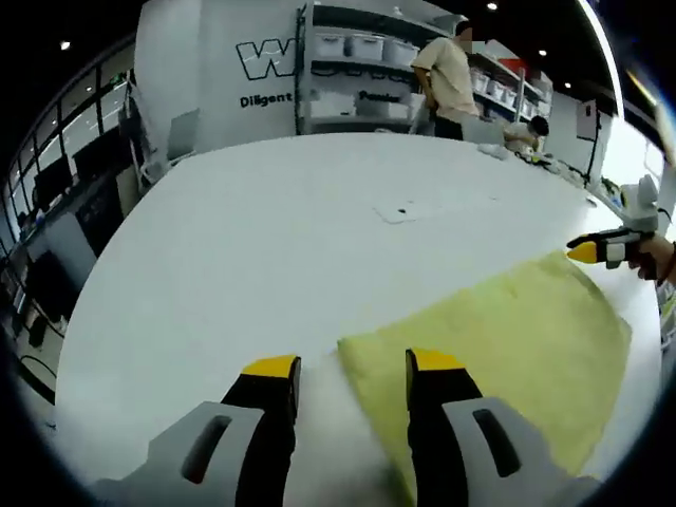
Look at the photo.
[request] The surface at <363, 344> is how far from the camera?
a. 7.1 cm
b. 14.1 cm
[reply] b
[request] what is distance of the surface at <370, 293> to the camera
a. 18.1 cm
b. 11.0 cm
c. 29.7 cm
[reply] a
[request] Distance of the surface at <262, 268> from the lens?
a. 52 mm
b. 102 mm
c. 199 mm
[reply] c
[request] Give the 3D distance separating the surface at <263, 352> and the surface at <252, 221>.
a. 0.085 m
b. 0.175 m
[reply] b
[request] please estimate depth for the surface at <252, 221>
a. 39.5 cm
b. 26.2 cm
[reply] b
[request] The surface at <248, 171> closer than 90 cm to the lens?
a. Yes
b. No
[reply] a
